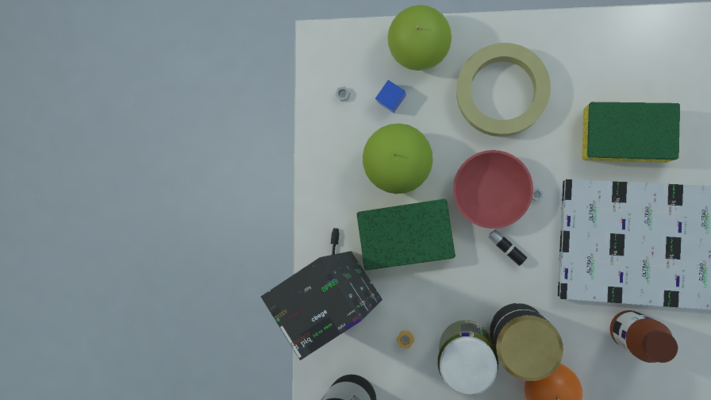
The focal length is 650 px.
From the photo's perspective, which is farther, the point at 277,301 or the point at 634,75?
the point at 634,75

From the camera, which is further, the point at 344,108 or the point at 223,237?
the point at 223,237

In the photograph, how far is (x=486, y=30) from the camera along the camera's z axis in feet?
2.62

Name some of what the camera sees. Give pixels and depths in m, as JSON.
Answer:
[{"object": "can", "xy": [525, 342], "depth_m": 0.655}, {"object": "box", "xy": [321, 301], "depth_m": 0.613}, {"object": "sponge", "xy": [631, 132], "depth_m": 0.731}, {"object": "nut", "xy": [403, 344], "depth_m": 0.784}]

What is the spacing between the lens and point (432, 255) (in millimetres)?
769

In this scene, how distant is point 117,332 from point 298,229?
1206 mm

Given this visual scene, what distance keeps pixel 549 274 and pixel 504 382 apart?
0.457 feet

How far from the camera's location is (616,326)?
2.399ft

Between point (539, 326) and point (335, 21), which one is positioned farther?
point (335, 21)

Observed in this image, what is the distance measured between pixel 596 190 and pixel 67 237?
1.56 m

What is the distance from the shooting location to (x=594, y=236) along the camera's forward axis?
74.8 centimetres

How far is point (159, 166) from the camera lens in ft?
5.97

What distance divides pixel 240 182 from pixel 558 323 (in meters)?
1.17

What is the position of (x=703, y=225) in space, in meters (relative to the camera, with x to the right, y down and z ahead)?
(0.391, 0.028, 0.731)

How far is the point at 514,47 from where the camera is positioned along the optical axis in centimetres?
76.7

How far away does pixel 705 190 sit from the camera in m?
0.73

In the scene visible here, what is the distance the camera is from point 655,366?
0.75m

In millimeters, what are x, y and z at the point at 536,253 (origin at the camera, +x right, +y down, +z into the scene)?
(216, 64, 776)
